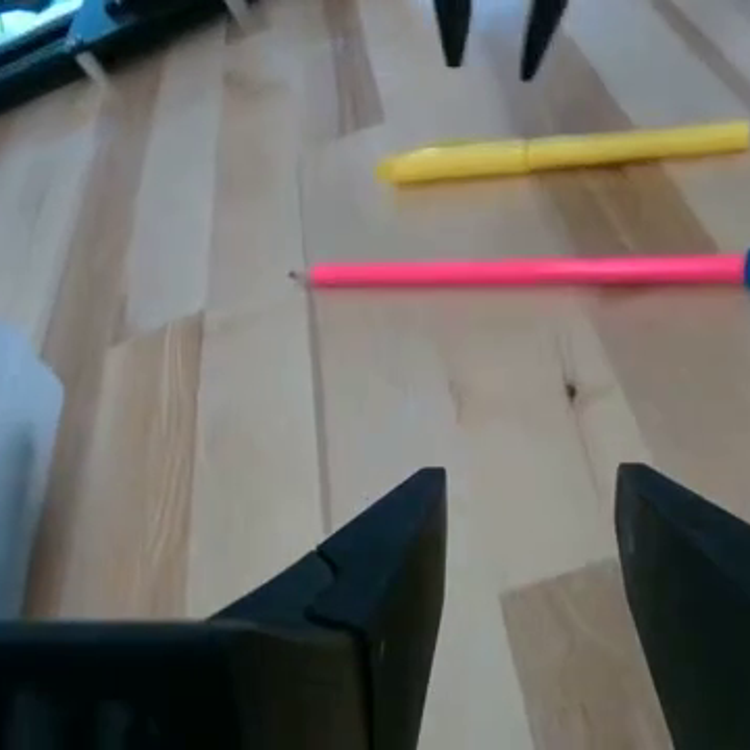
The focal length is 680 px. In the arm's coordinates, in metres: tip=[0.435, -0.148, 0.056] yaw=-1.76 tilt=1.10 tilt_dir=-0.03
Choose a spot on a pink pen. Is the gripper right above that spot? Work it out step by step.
Pink pen: pixel (563, 269)
Spot straight below the gripper: (594, 628)
Offset right in the image ~ 0.005 m (as if seen from straight overhead; perspective puts the point's pixel left of the landing spot)
Offset up in the image ~ 0.109 m
Image right, in the arm's axes = (cos(yaw), sin(yaw)) = (cos(-1.76), sin(-1.76)) = (-0.188, -0.982)
Image up, in the arm's axes = (-sin(yaw), cos(yaw)) = (0.982, -0.188)
Move = offset right * image right + offset up * image up = 0.005 * (-0.188, -0.982) + 0.109 * (0.982, -0.188) = (0.106, -0.025) m
Goal = tip + move = (0.435, -0.148) + (0.106, -0.025) = (0.541, -0.173) m
Distance to move = sqrt(0.106**2 + (-0.025)**2) = 0.109 m
Lined up (within 0.02 m)? 0.109 >= 0.02, so no
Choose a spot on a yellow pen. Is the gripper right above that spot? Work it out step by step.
Yellow pen: pixel (563, 153)
Spot straight below the gripper: (594, 628)
Offset right in the image ~ 0.011 m (as if seen from straight overhead; perspective puts the point's pixel left of the landing spot)
Offset up in the image ~ 0.165 m
Image right, in the arm's axes = (cos(yaw), sin(yaw)) = (cos(-1.76), sin(-1.76)) = (-0.188, -0.982)
Image up, in the arm's axes = (-sin(yaw), cos(yaw)) = (0.982, -0.188)
Move = offset right * image right + offset up * image up = 0.011 * (-0.188, -0.982) + 0.165 * (0.982, -0.188) = (0.160, -0.042) m
Goal = tip + move = (0.435, -0.148) + (0.160, -0.042) = (0.595, -0.190) m
Distance to move = sqrt(0.160**2 + (-0.042)**2) = 0.165 m
Lined up (within 0.02 m)? 0.165 >= 0.02, so no
